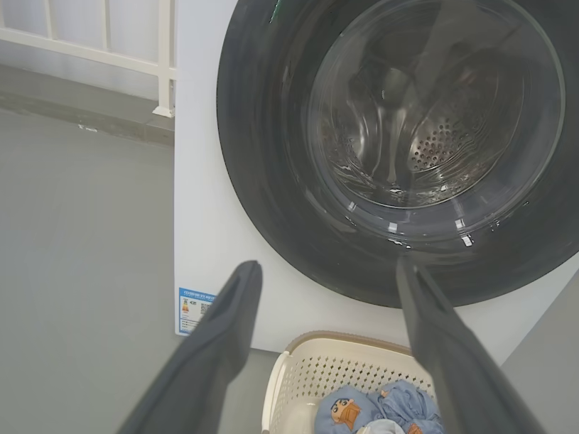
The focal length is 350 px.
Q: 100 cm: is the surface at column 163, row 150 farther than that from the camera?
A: Yes
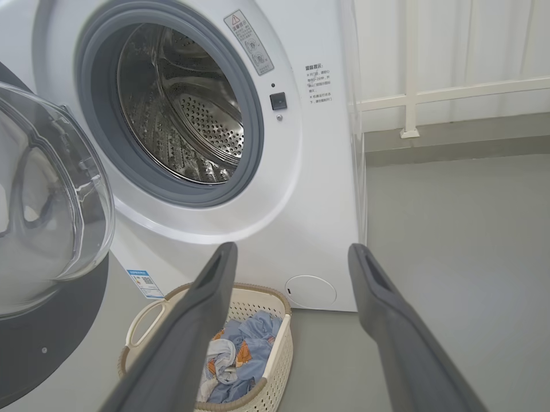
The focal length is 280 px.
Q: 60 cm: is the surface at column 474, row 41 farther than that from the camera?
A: Yes
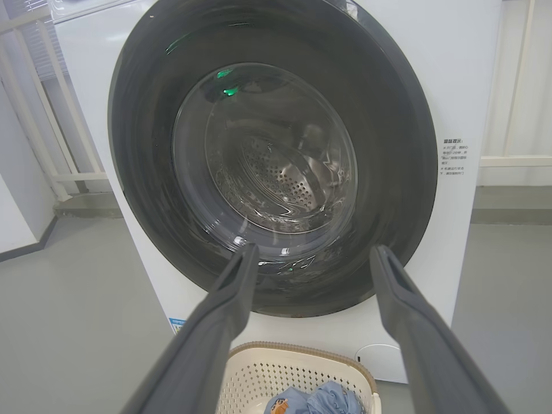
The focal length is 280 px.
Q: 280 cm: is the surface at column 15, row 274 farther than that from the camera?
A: No
